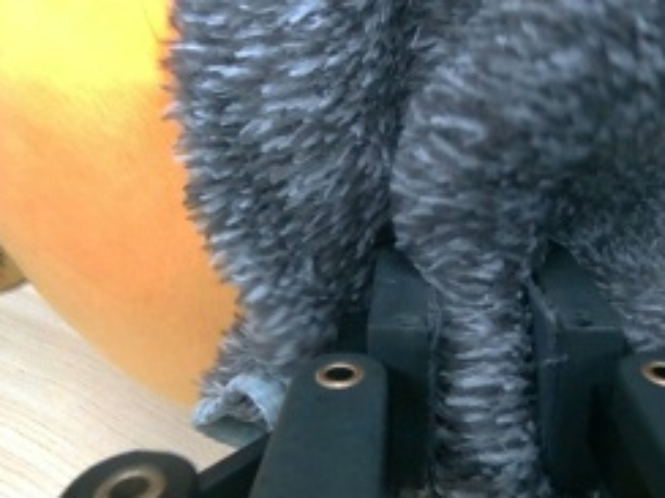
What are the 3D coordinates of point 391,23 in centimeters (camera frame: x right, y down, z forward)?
(0.8, -3.0, 7.9)

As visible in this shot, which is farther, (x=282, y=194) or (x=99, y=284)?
(x=99, y=284)

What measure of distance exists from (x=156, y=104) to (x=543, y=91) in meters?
0.054

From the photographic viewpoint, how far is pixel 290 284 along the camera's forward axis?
0.085 meters

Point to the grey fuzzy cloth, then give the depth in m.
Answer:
[600, 91], 0.067 m

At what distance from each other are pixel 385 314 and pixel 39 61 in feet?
0.231

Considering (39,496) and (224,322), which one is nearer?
(224,322)

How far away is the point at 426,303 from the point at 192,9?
0.047m

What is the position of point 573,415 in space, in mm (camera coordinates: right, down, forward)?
(31, 21, 72)

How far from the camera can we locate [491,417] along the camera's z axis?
0.077 m

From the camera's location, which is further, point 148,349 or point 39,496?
point 39,496

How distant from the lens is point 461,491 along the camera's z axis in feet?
0.256

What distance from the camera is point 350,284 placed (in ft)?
0.291

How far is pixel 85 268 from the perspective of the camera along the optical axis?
0.371ft

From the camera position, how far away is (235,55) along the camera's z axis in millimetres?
76

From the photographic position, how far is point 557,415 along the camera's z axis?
0.072 meters

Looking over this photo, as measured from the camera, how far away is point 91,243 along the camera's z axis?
0.110m

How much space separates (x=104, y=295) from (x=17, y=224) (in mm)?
19
